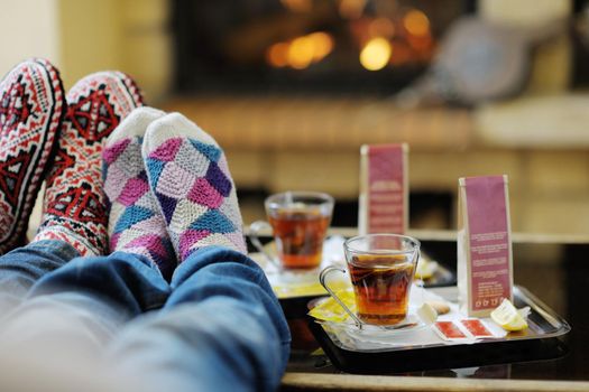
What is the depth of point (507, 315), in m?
1.569
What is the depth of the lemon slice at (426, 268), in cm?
176.4
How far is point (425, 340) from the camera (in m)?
1.524
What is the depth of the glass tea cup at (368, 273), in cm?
155.3
